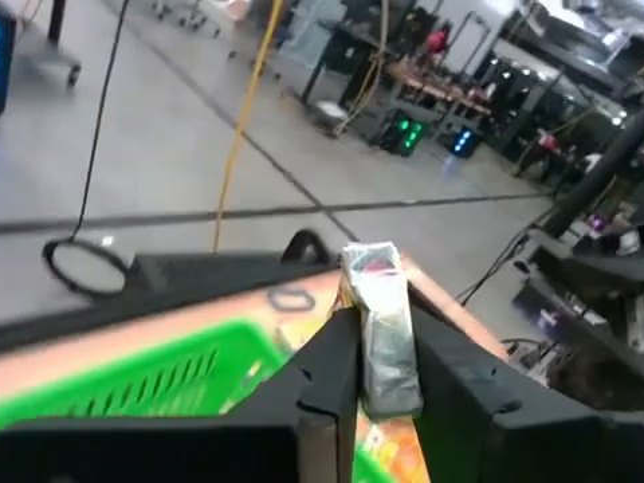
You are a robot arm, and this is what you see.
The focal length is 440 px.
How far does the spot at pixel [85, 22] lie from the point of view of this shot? about 142.4 inches
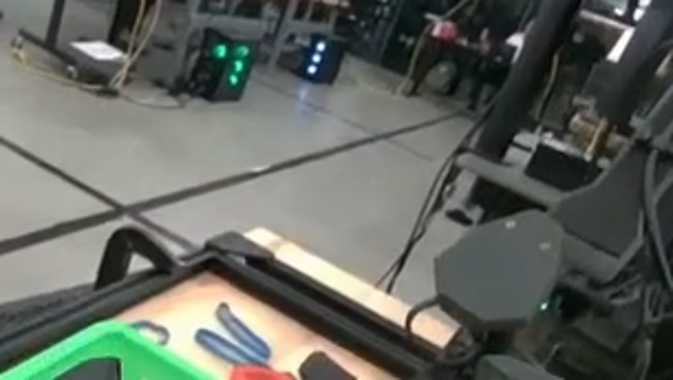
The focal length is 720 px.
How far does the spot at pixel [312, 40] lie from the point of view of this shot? about 231.6 inches
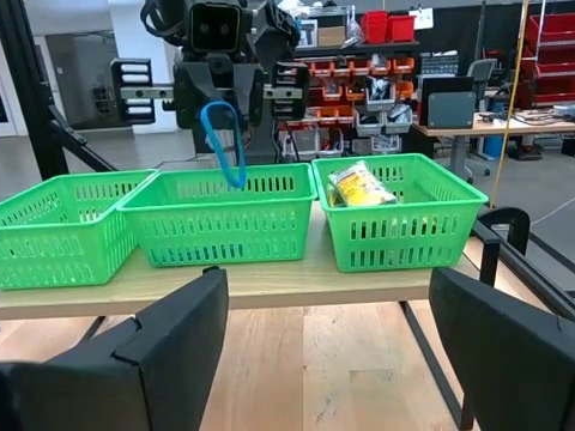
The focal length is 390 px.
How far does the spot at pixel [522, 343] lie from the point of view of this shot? about 2.7 inches
